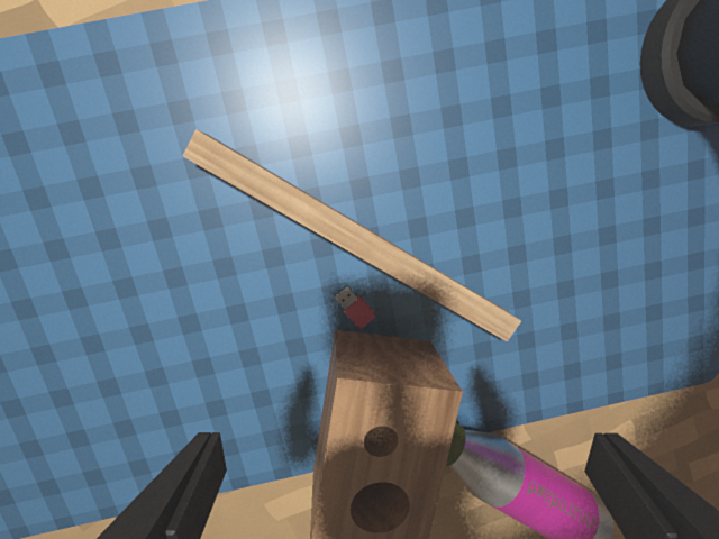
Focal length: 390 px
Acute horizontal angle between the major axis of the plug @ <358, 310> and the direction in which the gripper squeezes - 50°
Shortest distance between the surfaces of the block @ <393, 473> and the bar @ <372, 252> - 3.0 centimetres
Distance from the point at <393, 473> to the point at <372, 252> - 13.1 centimetres
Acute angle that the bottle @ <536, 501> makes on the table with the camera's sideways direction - 34°
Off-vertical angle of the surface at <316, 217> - 90°
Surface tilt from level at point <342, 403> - 0°
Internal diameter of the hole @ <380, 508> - 3.5 centimetres
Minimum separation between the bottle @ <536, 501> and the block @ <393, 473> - 0.5 centimetres
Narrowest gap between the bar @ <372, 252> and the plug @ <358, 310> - 2.3 centimetres
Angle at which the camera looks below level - 77°
